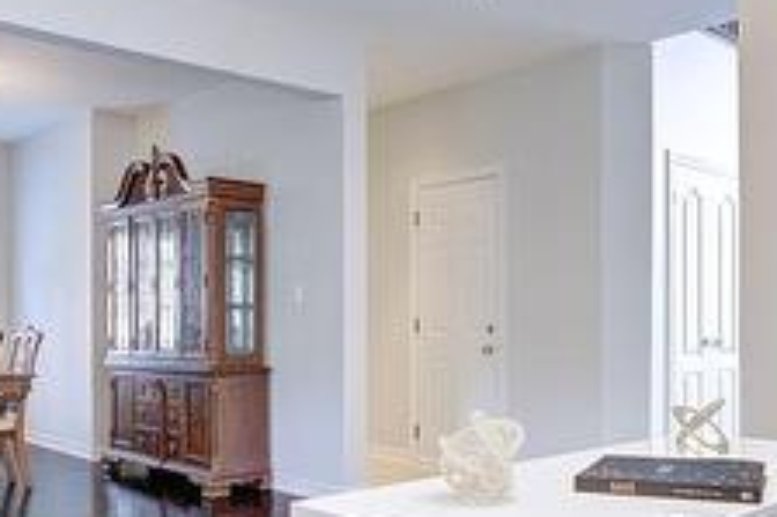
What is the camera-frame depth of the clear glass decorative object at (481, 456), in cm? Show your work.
Edge pixels: (482, 411), (482, 503)
Actual size across the view ≈ 15.7 cm
Size in the image = 503 - 411 = 92 px
Focal length ≈ 900 px
Distance from the camera = focal length * actual size / size in the image = 900 * 15.7 / 92 = 153.6 cm
